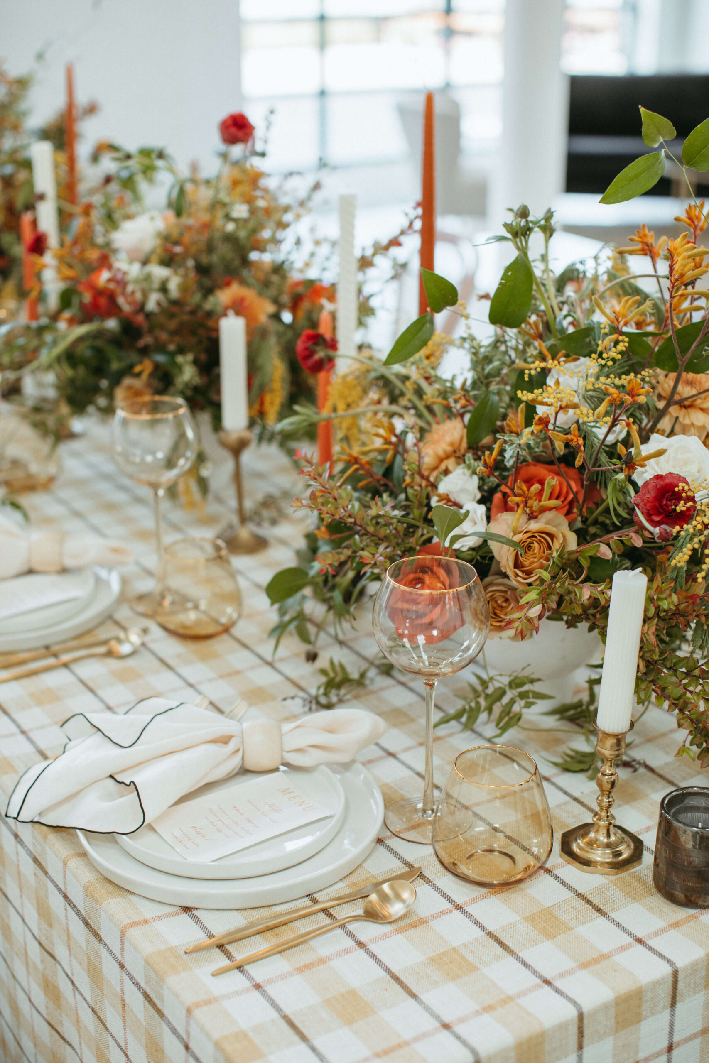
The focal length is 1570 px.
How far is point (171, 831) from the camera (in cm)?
134.7
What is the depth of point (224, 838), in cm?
134.1
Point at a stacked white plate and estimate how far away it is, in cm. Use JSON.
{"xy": [258, 861], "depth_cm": 130.4}
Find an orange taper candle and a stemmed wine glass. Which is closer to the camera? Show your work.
Orange taper candle: at (428, 197), depth ≈ 161.7 cm
Stemmed wine glass: at (430, 650), depth ≈ 131.8 cm
Depths: 131.8 < 161.7
Closer to the camera: stemmed wine glass
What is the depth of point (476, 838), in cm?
131.8
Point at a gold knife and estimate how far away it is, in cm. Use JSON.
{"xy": [302, 912], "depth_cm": 128.3}
